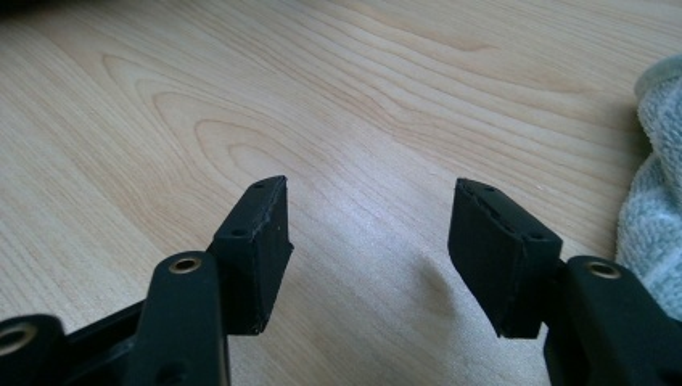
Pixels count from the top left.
1. What's the range from the camera to the towel located at (655,200) in m? Round it.
0.11 meters.
2. Is the separation between pixel (652,113) and the camera under 0.09 meters?
No.
3. Judging from the image, how far is the towel located at (655,200) from pixel (343,200) in m? Round it.
0.10 meters.
